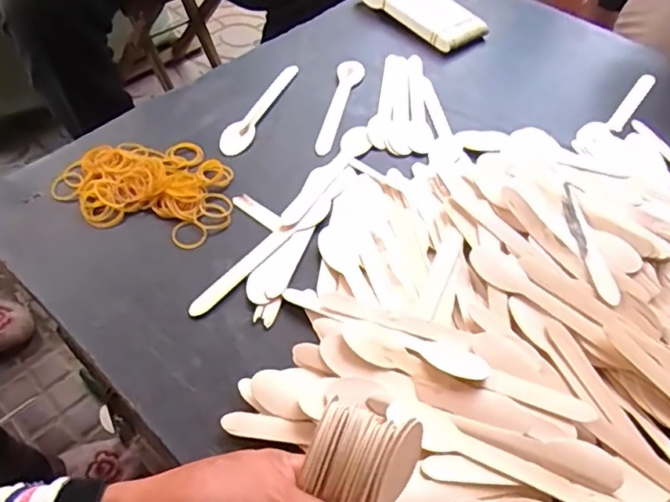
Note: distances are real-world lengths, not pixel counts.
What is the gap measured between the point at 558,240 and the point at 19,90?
103.6 cm

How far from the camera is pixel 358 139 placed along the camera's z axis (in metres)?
0.557

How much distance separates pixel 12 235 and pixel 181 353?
0.179 meters

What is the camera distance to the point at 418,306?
0.423m

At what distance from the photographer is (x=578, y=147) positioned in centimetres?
56.2

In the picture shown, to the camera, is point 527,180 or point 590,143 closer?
point 527,180

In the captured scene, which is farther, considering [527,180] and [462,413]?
[527,180]

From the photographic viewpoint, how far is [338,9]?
0.716 meters

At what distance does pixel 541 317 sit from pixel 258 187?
0.253 metres

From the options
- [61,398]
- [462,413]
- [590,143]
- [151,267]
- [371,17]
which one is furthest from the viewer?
[61,398]

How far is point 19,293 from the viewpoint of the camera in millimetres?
886

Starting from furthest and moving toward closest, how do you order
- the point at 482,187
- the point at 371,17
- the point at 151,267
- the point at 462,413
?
the point at 371,17 > the point at 482,187 > the point at 151,267 > the point at 462,413

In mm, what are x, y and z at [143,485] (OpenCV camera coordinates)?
(-87, 107, 252)

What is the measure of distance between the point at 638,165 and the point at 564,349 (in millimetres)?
231

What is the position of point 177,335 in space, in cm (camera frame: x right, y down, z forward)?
(-11.5, 6.2, 40.7)

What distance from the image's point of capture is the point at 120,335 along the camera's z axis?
0.402m

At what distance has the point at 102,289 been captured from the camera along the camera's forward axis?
0.426 metres

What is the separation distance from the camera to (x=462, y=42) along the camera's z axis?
0.667 meters

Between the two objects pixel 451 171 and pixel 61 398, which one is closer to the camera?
pixel 451 171

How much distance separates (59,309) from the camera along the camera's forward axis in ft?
1.352

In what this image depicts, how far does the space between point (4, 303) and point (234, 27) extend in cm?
92.2

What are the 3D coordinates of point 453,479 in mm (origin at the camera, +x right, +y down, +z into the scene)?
(71, 138, 350)

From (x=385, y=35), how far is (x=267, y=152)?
0.260 meters
